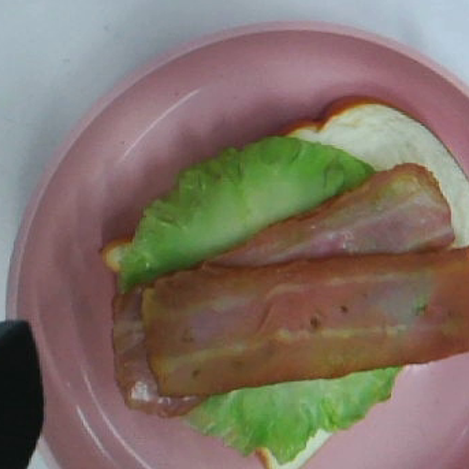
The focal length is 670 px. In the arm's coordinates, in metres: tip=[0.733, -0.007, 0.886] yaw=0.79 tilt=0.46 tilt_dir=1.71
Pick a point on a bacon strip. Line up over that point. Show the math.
Bacon strip: pixel (226, 327)
Where the gripper would land: (203, 275)
Offset right in the picture ≈ 0.008 m
Offset up in the picture ≈ -0.018 m
Picture right, in the arm's axes = (cos(yaw), sin(yaw)) = (cos(0.79), sin(0.79)) = (0.704, 0.710)
Picture up, in the arm's axes = (-sin(yaw), cos(yaw)) = (-0.710, 0.704)
Move = offset right × picture right + offset up × picture up = 0.008 × (0.704, 0.710) + (-0.018) × (-0.710, 0.704) = (0.018, -0.007) m
Goal = tip + move = (0.733, -0.007) + (0.018, -0.007) = (0.751, -0.014) m
Distance to move = √(0.018² + (-0.007)²) = 0.019 m
Already lined up (within 0.02 m)? 0.019 < 0.02, so yes
